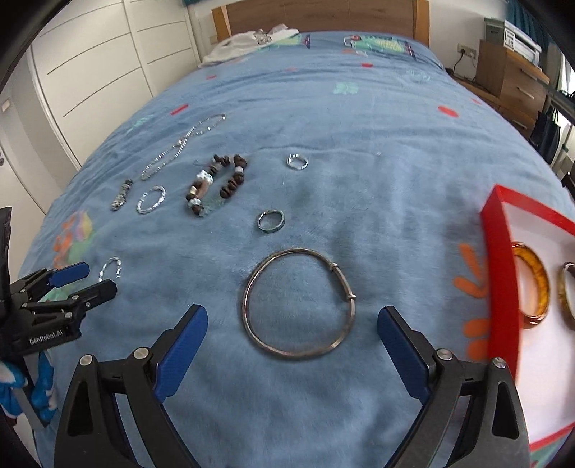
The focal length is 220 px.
**Question:** How far does the spot at pixel column 396, row 90 lie from the point of view of this shot (cm)? Digits only.
**Answer:** 33.0

**Question:** Range to the spot at pixel column 311, row 171 (cm)? Digits only.
**Answer:** 18.6

**Question:** the depth at the spot at pixel column 238, row 277 (cm)? Digits only.
**Answer:** 14.1

**Question:** Depth ordering question: the spot at pixel column 181, row 305 in front of the spot at pixel column 348, row 388 relative to the camera?
**Answer:** Nope.

